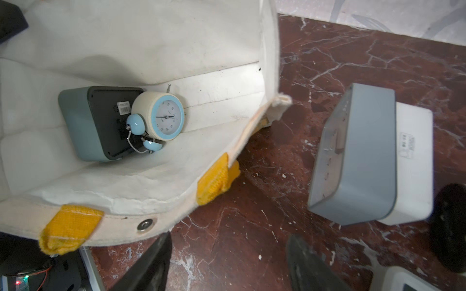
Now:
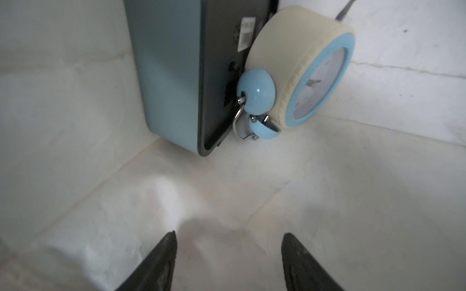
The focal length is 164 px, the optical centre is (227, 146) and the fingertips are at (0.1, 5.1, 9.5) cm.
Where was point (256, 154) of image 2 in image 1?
[156, 159]
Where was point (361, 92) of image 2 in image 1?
[199, 116]
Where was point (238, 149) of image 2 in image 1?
[146, 161]
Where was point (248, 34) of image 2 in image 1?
[126, 107]
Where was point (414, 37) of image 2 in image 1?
[204, 91]
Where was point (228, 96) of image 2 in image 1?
[123, 135]
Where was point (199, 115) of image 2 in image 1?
[101, 142]
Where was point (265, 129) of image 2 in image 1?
[151, 143]
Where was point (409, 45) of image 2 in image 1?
[205, 94]
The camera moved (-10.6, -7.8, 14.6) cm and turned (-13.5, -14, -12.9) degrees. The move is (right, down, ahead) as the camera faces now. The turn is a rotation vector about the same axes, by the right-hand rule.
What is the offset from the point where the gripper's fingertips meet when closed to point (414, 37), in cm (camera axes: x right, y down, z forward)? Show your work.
In image 1: (204, 91)
Lens distortion: small
With the camera's turn undone = (204, 91) rotated by (13.5, 14, 12.9) degrees = (263, 43)
Parallax in x = 263 - 414 = -151 px
Pixels from centre = 263 - 227 = 36 px
Depth = (focal length × move right - pixels from centre × move ahead) / parallax = (164 × (-10.6) - 36 × 14.6) / (-151) = (-1738.4 - 525.6) / (-151) = -2264 / (-151) = 15.0 cm
Right of the camera ≈ 17.1 cm
Down from the camera ≈ -9.3 cm
Offset = (right, down, depth) - fingertips = (17.1, -9.3, 15.0) - (0.1, 5.1, 9.5) = (17.0, -14.4, 5.5) cm
Between the fingers? no
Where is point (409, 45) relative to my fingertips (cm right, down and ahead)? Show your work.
In image 1: (205, 94)
Lens distortion: small
With the camera's turn undone = (205, 94) rotated by (13.5, 14, 12.9) degrees = (263, 47)
Parallax in x = 263 - 409 = -146 px
Pixels from centre = 263 - 227 = 36 px
Depth = (focal length × move right - pixels from centre × move ahead) / parallax = (164 × (-10.6) - 36 × 14.6) / (-146) = (-1738.4 - 525.6) / (-146) = -2264 / (-146) = 15.5 cm
Right of the camera ≈ 17.3 cm
Down from the camera ≈ -8.9 cm
Offset = (right, down, depth) - fingertips = (17.3, -8.9, 15.5) - (0.1, 5.1, 9.5) = (17.2, -14.0, 6.0) cm
Between the fingers? no
